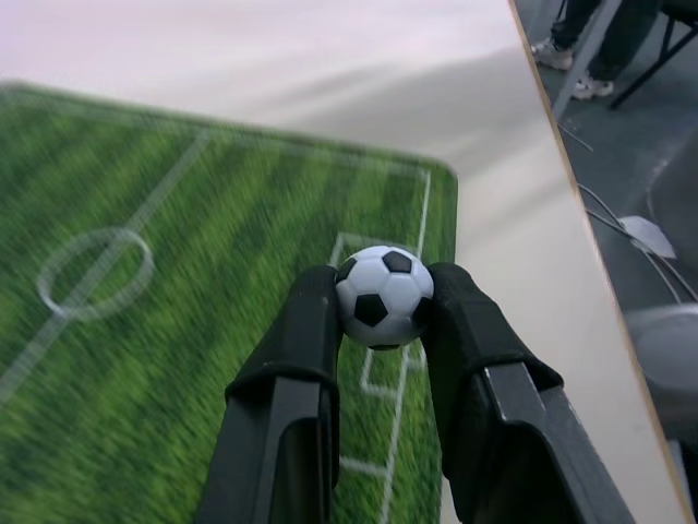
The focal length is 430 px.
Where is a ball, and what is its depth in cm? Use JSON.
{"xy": [384, 283], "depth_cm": 8.8}
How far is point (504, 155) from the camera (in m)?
0.221
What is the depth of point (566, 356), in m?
0.144
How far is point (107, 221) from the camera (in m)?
0.180
